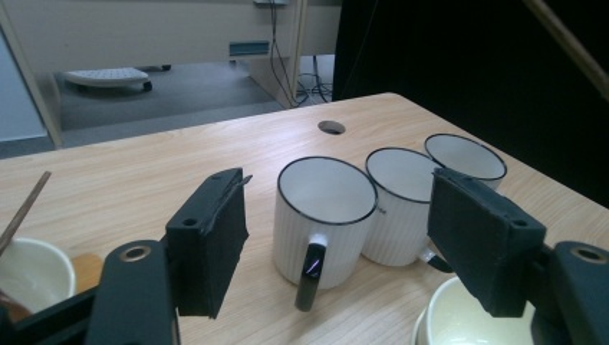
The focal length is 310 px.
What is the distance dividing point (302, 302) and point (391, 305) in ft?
0.346

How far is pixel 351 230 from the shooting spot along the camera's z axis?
0.788 feet

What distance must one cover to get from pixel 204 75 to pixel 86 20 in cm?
97.1

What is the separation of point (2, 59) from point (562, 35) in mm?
1538

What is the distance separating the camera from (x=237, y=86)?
2060 millimetres

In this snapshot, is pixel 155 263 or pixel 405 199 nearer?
pixel 155 263

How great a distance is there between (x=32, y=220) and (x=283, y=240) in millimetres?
263

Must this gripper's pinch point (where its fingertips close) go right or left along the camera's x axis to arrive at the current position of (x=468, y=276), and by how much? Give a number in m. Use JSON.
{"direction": "right", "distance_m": 0.033}

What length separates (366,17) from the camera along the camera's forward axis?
1412 millimetres

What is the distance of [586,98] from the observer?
961 millimetres

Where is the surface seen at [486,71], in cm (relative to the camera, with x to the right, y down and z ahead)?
(71.3, -39.8, 122.1)

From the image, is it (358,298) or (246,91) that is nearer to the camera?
(358,298)

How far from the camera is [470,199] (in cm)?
8.1

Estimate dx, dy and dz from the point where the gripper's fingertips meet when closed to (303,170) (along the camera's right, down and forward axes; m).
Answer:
(-0.011, -0.009, 0.182)

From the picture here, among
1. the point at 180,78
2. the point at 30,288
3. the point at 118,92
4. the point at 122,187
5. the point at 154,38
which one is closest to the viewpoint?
the point at 30,288

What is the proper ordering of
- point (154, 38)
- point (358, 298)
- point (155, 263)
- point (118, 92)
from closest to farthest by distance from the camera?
point (155, 263), point (358, 298), point (154, 38), point (118, 92)

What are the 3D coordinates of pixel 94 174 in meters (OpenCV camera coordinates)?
(-0.258, 0.003, 0.378)

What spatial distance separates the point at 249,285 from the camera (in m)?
0.288

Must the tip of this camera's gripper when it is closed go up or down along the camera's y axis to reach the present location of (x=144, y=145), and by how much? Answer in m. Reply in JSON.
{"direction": "up", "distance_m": 0.045}

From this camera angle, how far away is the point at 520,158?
117.2 cm

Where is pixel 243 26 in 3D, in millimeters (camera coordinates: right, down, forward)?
(-295, -693, 1478)

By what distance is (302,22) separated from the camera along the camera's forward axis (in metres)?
1.609

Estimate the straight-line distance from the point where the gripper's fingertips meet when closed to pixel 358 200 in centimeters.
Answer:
18.1

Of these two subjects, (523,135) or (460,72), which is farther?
(460,72)

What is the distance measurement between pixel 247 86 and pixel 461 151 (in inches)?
74.21

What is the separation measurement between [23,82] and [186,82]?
36.72 inches

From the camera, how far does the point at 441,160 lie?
0.375m
